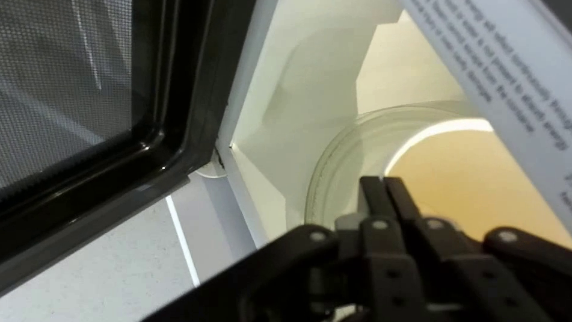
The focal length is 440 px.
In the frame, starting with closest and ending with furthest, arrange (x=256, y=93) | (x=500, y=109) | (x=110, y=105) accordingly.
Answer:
(x=500, y=109) → (x=110, y=105) → (x=256, y=93)

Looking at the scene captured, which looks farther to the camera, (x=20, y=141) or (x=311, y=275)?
(x=20, y=141)

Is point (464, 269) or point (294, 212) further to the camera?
point (294, 212)

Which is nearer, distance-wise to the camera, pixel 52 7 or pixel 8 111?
pixel 52 7

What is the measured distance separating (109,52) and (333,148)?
0.609 feet

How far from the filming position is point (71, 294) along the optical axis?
2.516ft

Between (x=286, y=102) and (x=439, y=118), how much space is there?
0.163 m

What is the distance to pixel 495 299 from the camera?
0.088 metres

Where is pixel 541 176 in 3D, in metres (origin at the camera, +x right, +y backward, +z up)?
(0.070, -0.119, -0.004)

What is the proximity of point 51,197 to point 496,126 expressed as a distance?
24.9 centimetres

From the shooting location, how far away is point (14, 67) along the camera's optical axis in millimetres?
193

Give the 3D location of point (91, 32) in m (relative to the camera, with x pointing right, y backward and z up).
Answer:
(-0.088, -0.203, 0.058)

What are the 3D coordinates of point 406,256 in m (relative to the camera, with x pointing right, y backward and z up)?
(0.029, -0.103, -0.022)

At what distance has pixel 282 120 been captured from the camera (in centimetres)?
33.7

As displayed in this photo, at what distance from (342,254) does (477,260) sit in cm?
3.5

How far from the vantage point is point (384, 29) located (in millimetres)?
305

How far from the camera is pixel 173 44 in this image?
0.777 feet

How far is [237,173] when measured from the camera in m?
0.330

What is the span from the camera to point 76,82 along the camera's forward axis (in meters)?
0.221

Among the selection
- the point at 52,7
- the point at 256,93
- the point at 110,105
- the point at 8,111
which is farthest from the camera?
the point at 256,93

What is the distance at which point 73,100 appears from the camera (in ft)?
0.757

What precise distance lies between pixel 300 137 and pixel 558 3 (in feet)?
0.822

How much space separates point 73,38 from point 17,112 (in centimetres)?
4.8
